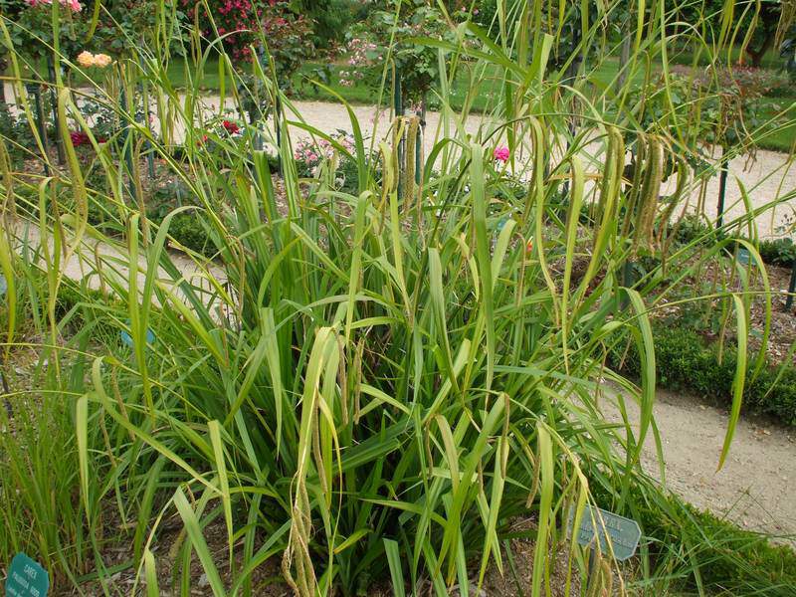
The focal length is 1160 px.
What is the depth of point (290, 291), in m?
1.987
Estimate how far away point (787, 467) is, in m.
2.457
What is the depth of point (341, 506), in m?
1.947
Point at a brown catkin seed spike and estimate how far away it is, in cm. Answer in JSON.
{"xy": [649, 196], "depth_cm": 164.7}
